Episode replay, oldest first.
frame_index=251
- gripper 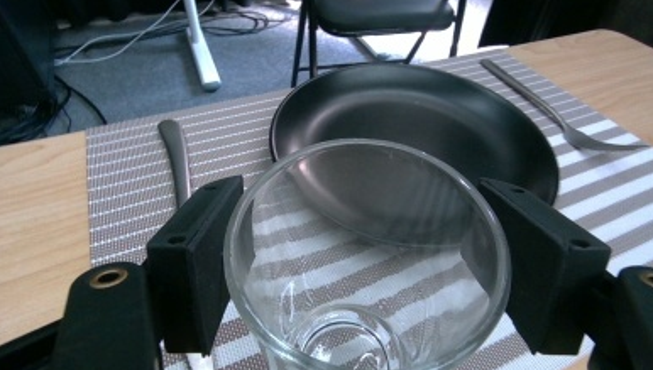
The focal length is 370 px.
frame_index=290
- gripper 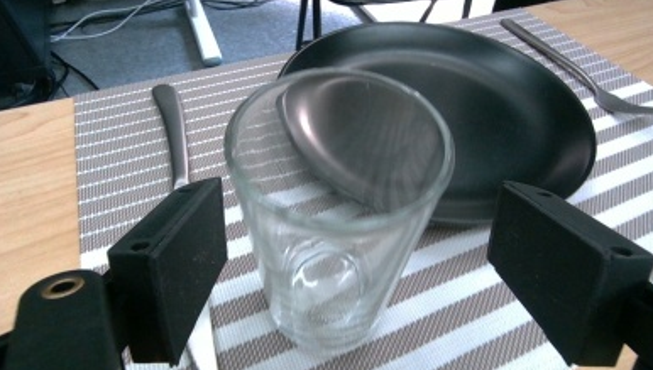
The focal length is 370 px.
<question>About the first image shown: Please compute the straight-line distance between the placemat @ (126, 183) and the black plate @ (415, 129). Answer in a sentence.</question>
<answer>The placemat @ (126, 183) and the black plate @ (415, 129) sit about 0.229 m from each other.</answer>
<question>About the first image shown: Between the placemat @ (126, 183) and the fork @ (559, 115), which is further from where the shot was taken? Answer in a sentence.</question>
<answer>In terms of distance to the camera, between the fork @ (559, 115) and the placemat @ (126, 183) the larger belongs to the fork.</answer>
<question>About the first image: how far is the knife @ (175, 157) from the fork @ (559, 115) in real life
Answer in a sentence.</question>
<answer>As the crow flies, the fork @ (559, 115) to the knife @ (175, 157) is 0.342 m.</answer>
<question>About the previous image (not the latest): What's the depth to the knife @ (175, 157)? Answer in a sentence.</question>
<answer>The distance from the camera to the knife @ (175, 157) comes out to 0.275 m.</answer>
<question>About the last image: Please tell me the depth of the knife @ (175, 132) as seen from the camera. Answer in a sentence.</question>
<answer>The z-distance from the camera to the knife @ (175, 132) is 0.246 m.</answer>
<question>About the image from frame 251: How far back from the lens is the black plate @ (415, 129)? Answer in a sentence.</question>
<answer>The distance between the lens and the black plate @ (415, 129) is 0.309 m.</answer>
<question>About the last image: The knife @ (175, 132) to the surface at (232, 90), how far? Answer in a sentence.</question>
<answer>The segment joining the knife @ (175, 132) and the surface at (232, 90) has a length of 0.064 m.</answer>
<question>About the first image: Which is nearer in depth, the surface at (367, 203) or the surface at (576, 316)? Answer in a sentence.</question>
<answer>Of the surface at (367, 203) and the surface at (576, 316), nearest the camera position is the surface at (576, 316).</answer>
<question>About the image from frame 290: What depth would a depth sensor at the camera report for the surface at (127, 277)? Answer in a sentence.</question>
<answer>In camera coordinates, the surface at (127, 277) has a depth of 0.066 m.</answer>
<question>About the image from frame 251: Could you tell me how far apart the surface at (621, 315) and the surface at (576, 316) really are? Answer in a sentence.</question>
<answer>The distance of the surface at (621, 315) from the surface at (576, 316) is about 0.013 m.</answer>
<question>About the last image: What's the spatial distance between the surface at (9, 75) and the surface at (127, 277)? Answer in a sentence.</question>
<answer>The distance from the surface at (9, 75) to the surface at (127, 277) is 1.507 m.</answer>
